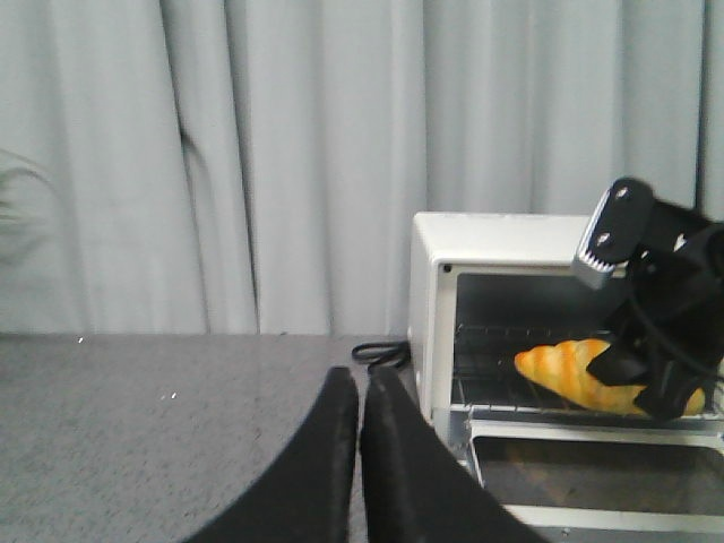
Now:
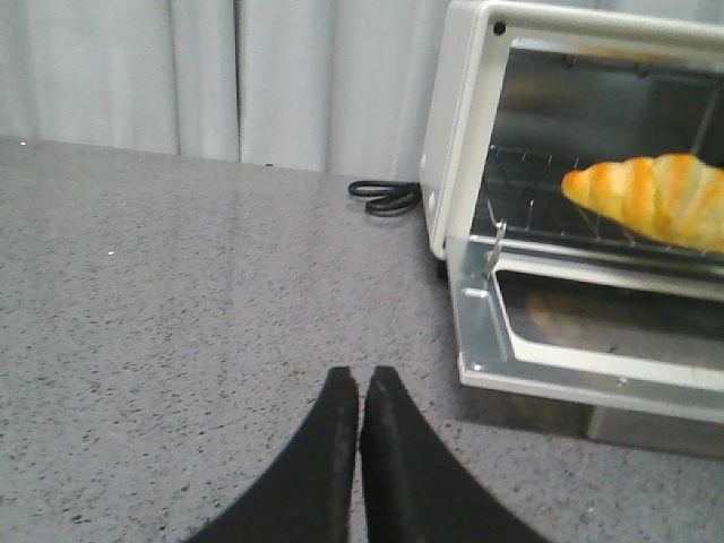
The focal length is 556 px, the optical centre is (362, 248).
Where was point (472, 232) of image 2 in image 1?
[452, 402]
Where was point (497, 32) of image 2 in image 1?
[446, 270]
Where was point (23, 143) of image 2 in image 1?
[80, 340]
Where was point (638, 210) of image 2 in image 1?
[570, 387]
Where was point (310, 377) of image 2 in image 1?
out of view
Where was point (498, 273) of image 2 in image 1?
[475, 439]
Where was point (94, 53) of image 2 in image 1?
[137, 262]
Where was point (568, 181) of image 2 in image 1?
[518, 360]
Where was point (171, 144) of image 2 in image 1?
[201, 323]
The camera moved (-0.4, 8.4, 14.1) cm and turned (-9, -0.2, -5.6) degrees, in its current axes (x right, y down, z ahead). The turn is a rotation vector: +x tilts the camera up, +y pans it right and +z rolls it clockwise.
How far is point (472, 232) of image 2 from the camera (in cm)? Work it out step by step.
Match in image 1: (452, 402)
Lens distortion: small
Without the rotation = (452, 402) rotated by (9, 0.2, 5.6) degrees = (440, 319)
Parallax in y = 319 - 232 = 87 px
Pixels from centre = 319 - 248 = 71 px
Depth = (focal length * move down - pixels from centre * move ahead) / parallax = (556 * 8.4 - 71 * 14.1) / 87 = (4670.4 - 1001.1) / 87 = 3669.3 / 87 = 42.2 cm
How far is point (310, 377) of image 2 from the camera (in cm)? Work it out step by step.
Match in image 1: out of view, so can't triangulate
Depth by eye ~ 31.7 cm
